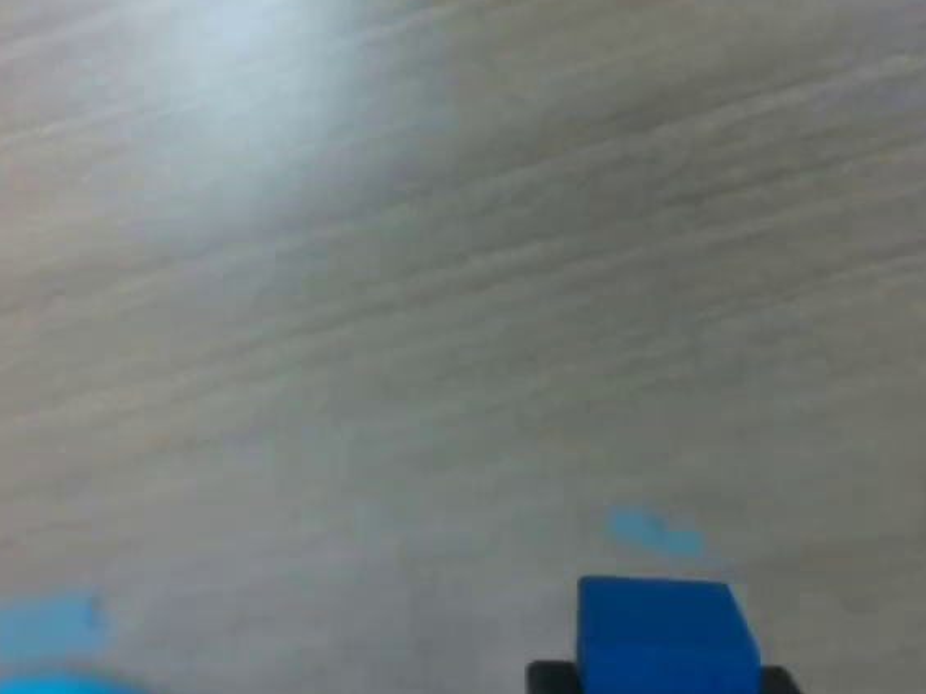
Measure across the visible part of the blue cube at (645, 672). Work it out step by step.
Real size ≈ 2.5 cm
Endpoints: (581, 672), (758, 672)
Size in pixels = 758 − 581 = 177 px
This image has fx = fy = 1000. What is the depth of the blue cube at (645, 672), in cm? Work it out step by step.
Depth = focal length × real size / size in pixels = 1000 × 2.5 / 177 = 14.1 cm
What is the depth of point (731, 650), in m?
0.14
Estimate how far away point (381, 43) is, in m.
0.22
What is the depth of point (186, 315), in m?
0.24
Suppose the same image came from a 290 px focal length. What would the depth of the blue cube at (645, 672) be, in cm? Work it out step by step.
Depth = focal length × real size / size in pixels = 290 × 2.5 / 177 = 4.1 cm
